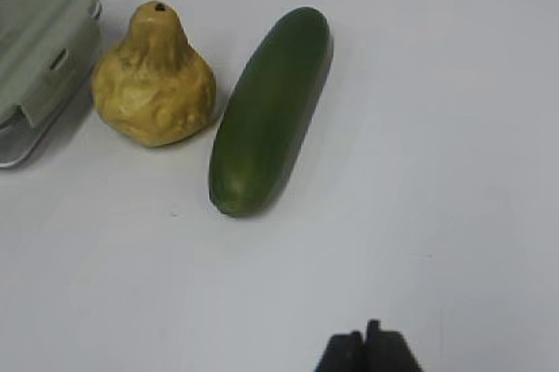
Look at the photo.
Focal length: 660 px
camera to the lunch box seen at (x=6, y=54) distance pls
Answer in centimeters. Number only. 40.2
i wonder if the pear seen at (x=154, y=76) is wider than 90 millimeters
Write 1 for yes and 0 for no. 0
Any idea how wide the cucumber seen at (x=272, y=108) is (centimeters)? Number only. 5.3
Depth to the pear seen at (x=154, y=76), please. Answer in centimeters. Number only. 39.8
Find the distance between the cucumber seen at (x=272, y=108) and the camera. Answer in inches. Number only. 16.2
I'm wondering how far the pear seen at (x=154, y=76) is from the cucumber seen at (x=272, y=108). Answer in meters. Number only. 0.071
